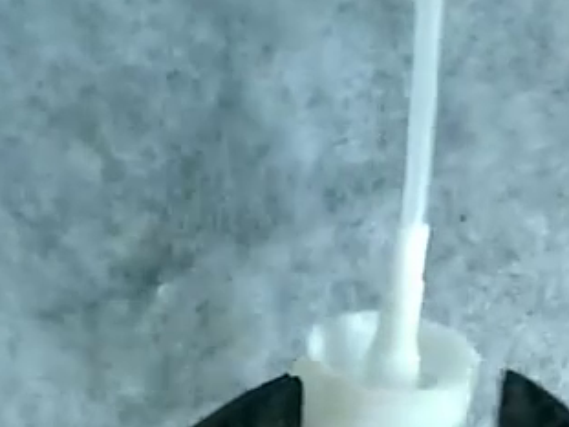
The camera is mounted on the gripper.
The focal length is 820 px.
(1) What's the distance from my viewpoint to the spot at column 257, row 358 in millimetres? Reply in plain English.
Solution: The picture puts the spot at column 257, row 358 at a depth of 139 mm.
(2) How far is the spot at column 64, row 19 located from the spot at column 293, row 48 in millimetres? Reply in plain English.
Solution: A string stretched from the spot at column 64, row 19 to the spot at column 293, row 48 would measure 32 mm.
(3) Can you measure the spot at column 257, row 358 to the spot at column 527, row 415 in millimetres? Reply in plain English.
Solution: The straight-line distance between the spot at column 257, row 358 and the spot at column 527, row 415 is 47 mm.
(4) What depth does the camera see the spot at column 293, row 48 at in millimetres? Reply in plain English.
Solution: The camera is separated from the spot at column 293, row 48 by 125 mm.
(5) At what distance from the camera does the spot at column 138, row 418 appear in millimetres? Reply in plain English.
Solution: Measured from the camera, the spot at column 138, row 418 is 138 mm away.
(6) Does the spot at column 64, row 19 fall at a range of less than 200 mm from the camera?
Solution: yes
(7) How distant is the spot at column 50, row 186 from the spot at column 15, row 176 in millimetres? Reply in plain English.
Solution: The real-world distance between the spot at column 15, row 176 and the spot at column 50, row 186 is approximately 5 mm.
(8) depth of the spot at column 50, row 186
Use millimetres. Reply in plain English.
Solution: The spot at column 50, row 186 has a depth from the camera of 123 mm.
